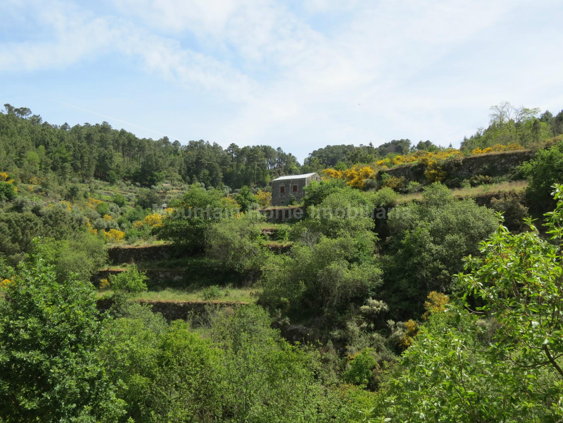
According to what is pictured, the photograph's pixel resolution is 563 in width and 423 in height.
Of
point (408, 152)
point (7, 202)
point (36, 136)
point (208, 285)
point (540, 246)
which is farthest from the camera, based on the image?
point (36, 136)

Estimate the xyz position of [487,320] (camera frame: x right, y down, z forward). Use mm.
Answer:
(8385, 4410, 13727)

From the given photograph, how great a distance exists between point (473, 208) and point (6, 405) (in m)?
20.9

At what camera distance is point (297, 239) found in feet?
78.9

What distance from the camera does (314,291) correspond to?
19.6 meters

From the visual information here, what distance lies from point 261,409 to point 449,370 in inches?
249

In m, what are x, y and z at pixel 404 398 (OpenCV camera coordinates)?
(2.06, 3.11, 5.62)

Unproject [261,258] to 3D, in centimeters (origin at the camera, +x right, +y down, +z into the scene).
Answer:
(-145, 340, 2469)

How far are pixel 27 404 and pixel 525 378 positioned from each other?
10146mm

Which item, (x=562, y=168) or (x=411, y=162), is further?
(x=411, y=162)

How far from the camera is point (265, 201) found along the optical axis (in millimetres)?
45219

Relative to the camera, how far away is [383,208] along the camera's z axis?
26844 millimetres

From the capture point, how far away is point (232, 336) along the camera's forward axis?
15.8m

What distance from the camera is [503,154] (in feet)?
90.4

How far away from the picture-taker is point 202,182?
252 feet

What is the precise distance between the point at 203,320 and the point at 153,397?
10371mm

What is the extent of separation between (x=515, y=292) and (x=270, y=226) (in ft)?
87.1

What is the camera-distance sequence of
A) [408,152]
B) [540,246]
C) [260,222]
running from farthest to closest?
[408,152] → [260,222] → [540,246]

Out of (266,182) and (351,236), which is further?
(266,182)

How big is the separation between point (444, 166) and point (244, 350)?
84.2 feet

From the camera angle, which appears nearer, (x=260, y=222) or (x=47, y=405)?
(x=47, y=405)

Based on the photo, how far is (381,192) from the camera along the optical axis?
91.0 ft

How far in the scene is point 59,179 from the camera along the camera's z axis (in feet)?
196
